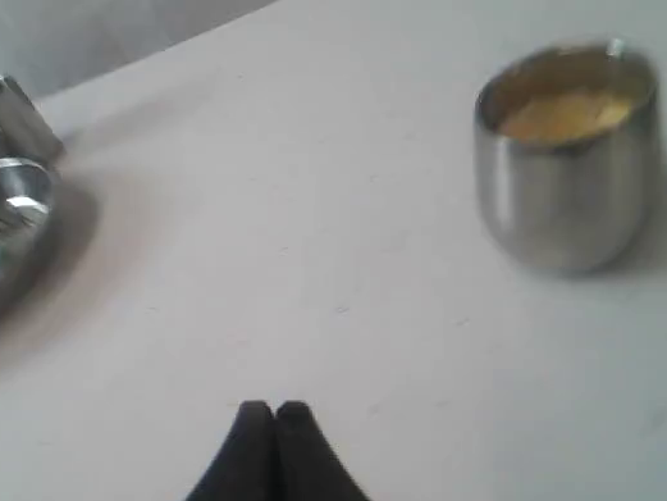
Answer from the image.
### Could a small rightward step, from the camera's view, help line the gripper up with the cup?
Yes

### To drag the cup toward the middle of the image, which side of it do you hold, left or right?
Left

